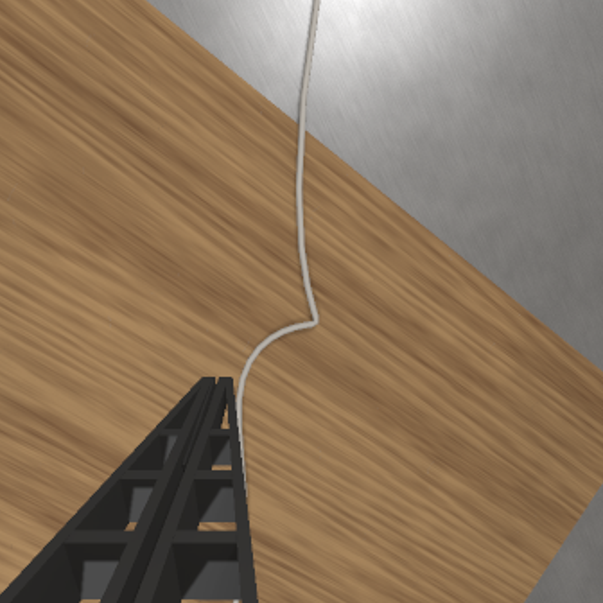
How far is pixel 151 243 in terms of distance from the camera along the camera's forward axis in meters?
0.229

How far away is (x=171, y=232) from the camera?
231 millimetres

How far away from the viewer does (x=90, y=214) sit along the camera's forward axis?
22.2 cm

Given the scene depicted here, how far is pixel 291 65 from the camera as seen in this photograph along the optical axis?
0.792 feet

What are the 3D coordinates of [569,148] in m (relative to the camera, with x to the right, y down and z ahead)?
(0.183, -0.103, 0.282)

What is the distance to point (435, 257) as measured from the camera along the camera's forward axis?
10.44 inches

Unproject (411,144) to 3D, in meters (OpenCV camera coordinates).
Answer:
(0.069, -0.098, 0.259)

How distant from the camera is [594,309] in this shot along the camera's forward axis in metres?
0.292

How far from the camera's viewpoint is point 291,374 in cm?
24.9

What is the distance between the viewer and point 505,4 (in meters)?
0.267

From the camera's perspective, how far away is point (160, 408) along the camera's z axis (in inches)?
9.21
